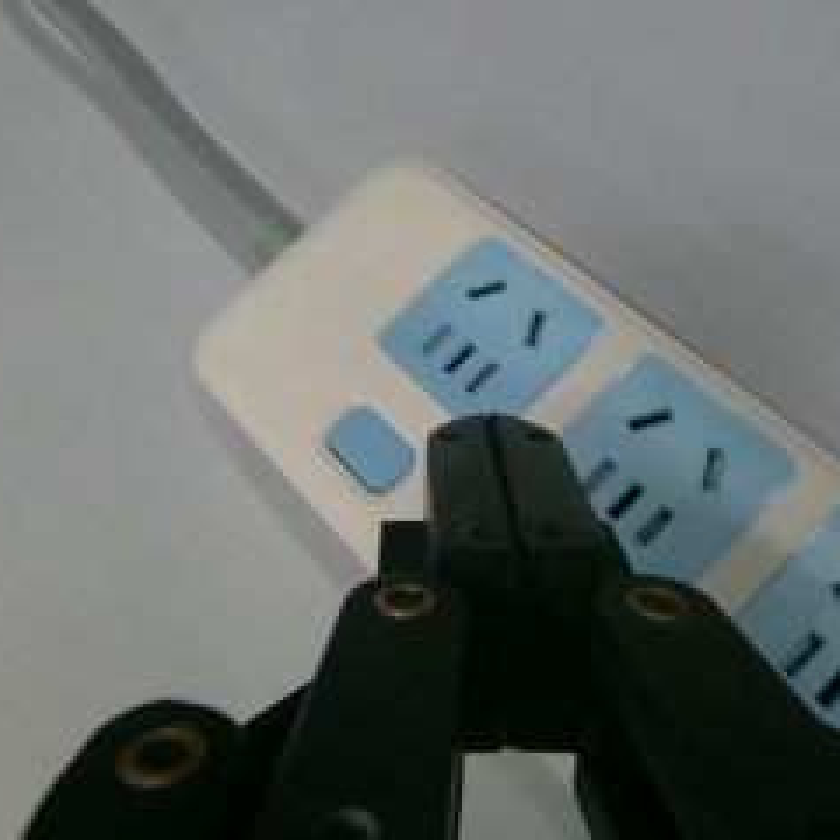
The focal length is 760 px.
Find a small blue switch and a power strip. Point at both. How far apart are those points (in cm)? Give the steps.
Small blue switch: pixel (365, 442), depth ≈ 14.8 cm
Power strip: pixel (418, 323), depth ≈ 15.4 cm
Offset in the image plane ≈ 2.6 cm
Depth offset = 15.4 − 14.8 = 0.6 cm
Total distance = √(offset in the image plane² + depth offset²) = √(2.6² + 0.6²) = 2.7 cm
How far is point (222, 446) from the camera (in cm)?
18.8
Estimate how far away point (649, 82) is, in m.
0.20
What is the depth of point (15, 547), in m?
0.19
